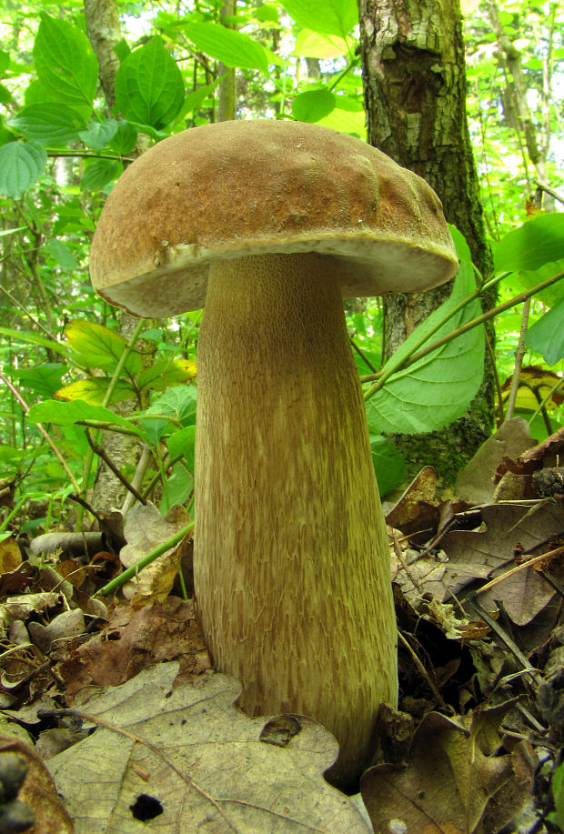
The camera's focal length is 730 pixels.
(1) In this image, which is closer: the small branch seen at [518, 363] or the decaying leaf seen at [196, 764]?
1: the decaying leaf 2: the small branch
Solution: 1
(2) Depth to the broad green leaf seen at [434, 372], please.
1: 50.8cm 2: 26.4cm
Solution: 2
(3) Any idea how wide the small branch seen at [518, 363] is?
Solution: 0.3cm
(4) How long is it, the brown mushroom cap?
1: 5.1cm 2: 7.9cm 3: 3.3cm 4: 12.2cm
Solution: 2
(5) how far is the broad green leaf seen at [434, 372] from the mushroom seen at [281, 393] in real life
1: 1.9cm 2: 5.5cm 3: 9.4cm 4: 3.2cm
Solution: 3
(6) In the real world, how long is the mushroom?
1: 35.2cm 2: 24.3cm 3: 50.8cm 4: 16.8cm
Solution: 4
